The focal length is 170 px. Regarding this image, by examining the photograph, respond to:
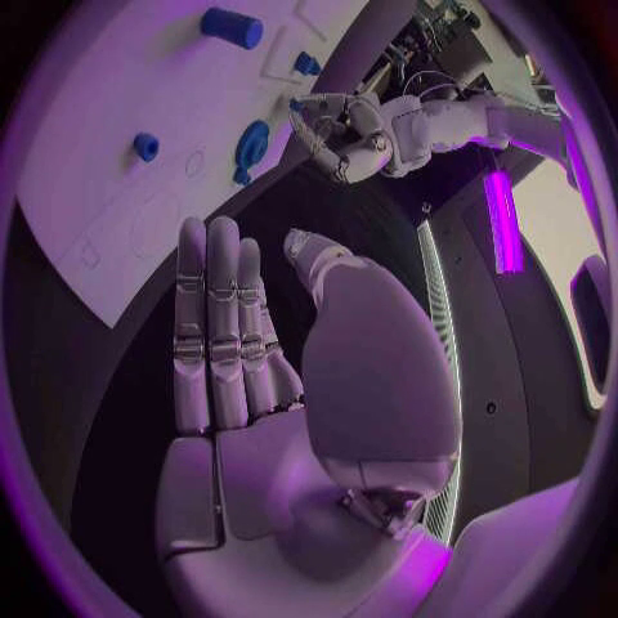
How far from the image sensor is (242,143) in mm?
173

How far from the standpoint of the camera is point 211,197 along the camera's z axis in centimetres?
20.0

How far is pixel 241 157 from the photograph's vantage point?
0.187 metres

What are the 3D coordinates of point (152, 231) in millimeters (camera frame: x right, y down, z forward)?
(-153, -63, 130)

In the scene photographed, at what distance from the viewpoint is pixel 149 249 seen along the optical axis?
140 millimetres

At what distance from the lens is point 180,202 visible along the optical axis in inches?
5.87

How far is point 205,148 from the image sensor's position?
13.0cm

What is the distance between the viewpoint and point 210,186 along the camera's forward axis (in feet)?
0.596

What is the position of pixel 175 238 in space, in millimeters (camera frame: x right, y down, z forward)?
(-162, -70, 178)

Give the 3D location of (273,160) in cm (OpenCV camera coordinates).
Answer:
(-6.5, -25.2, 31.6)

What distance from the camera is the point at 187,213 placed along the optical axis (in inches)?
6.75

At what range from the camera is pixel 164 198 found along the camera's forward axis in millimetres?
121
